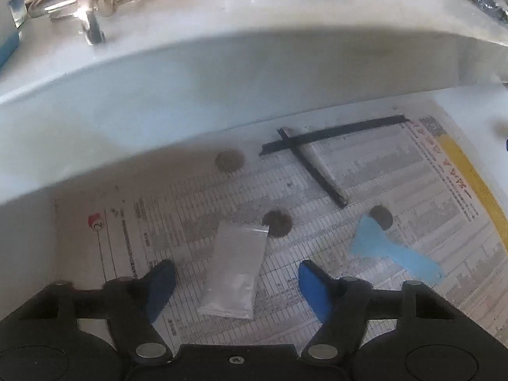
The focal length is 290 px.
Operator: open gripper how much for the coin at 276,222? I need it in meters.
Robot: 0.017 meters.
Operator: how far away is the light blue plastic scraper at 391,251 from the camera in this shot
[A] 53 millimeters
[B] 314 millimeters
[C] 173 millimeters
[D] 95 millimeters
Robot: C
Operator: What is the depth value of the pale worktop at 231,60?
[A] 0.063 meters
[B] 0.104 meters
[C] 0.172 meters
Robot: A
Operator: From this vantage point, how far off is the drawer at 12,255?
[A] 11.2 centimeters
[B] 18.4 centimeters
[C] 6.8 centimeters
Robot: A
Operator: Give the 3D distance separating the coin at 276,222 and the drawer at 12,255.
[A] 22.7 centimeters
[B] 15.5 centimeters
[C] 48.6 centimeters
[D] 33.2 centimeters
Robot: B
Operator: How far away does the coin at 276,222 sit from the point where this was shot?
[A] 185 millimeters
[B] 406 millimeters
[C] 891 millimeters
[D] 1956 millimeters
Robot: A
